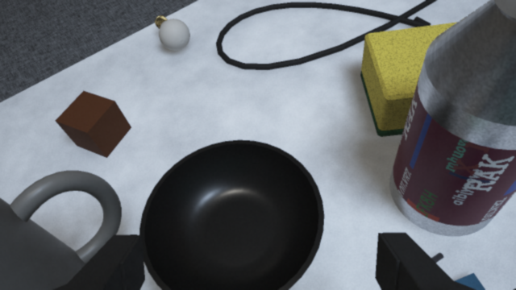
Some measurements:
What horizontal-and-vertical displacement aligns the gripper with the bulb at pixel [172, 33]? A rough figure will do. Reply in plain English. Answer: I'd say 7 centimetres to the left and 8 centimetres up.
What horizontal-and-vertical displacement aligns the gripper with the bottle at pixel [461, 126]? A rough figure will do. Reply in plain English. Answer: I'd say 8 centimetres to the right and 4 centimetres up.
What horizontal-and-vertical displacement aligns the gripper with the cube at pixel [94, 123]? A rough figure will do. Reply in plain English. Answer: I'd say 11 centimetres to the left and 2 centimetres up.
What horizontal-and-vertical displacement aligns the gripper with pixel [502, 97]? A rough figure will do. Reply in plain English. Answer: I'd say 9 centimetres to the right and 5 centimetres up.
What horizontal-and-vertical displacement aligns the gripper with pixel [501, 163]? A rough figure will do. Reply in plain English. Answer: I'd say 10 centimetres to the right and 2 centimetres up.
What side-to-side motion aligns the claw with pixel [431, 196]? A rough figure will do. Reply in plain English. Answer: That's 9 centimetres to the right.
